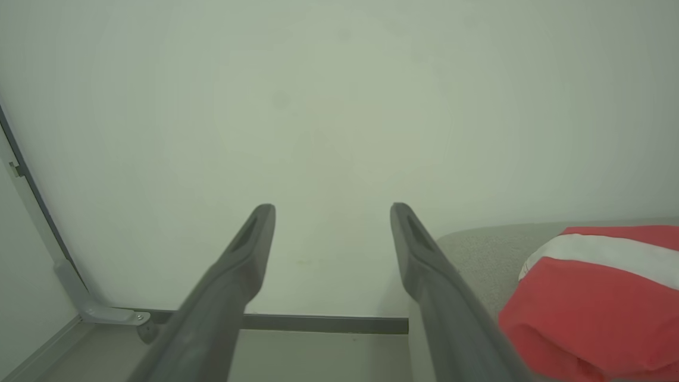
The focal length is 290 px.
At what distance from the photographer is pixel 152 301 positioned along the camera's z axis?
792mm

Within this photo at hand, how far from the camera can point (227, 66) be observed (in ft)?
1.67

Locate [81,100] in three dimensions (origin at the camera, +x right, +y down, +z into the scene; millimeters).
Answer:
(-532, -187, 576)

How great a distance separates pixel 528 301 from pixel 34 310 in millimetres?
1010

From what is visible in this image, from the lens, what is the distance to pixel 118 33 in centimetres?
50.9

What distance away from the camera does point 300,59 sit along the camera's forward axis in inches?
19.14

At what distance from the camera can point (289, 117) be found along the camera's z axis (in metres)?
0.53

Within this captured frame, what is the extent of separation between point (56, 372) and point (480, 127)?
1107mm

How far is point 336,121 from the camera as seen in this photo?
521 mm

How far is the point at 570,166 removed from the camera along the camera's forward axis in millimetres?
492

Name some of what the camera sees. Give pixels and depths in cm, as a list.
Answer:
- red garment (611, 300): 19.9 cm

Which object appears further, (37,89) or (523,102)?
(37,89)

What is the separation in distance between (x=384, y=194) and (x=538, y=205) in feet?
0.93

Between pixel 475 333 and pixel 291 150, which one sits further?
pixel 291 150

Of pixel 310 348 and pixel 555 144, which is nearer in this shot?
pixel 555 144

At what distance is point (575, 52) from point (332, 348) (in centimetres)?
73.8

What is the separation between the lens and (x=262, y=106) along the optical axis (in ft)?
1.74

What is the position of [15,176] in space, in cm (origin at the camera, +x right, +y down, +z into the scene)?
(-75.1, -3.3, 63.8)
